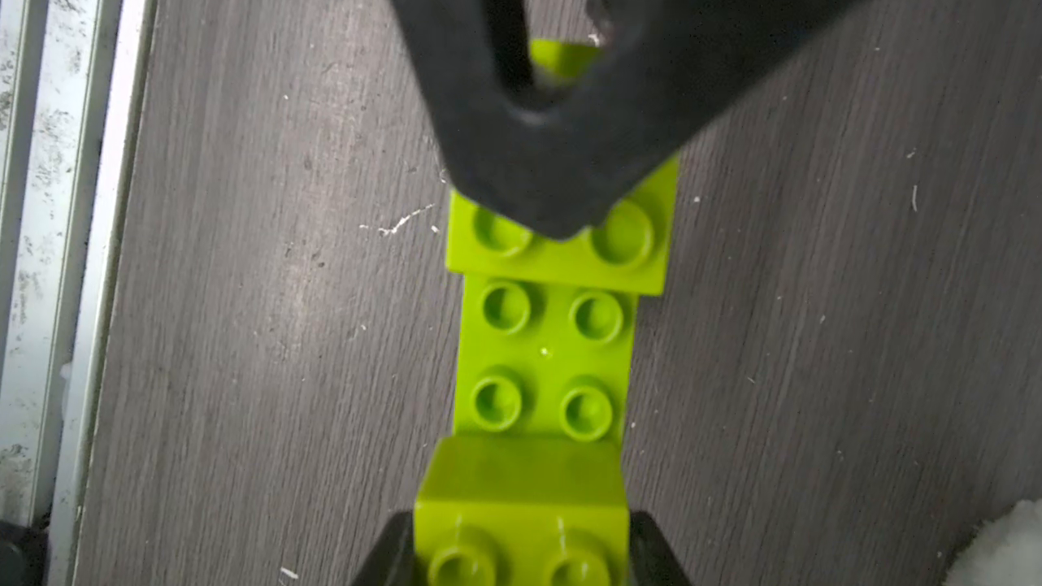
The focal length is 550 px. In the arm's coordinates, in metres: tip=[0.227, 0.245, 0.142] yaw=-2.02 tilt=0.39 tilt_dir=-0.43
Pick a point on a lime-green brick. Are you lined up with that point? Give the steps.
Lime-green brick: at (524, 579)
Spot straight below the gripper: (534, 538)
Error right in the image ~ -0.001 m
Error up in the image ~ 0.004 m
Image right, in the arm's axes = (cos(yaw), sin(yaw)) = (cos(-2.02), sin(-2.02)) = (-0.434, -0.901)
Image up, in the arm's axes = (-sin(yaw), cos(yaw)) = (0.901, -0.434)
Move = error right * image right + error up * image up = -0.001 * (-0.434, -0.901) + 0.004 * (0.901, -0.434) = (0.004, -0.001) m
Target = tip + move = (0.227, 0.245) + (0.004, -0.001) = (0.231, 0.244) m
Length of the move = sqrt(0.004**2 + (-0.001)**2) = 0.004 m
Lined up (within 0.02 m)? 0.004 < 0.02, so yes
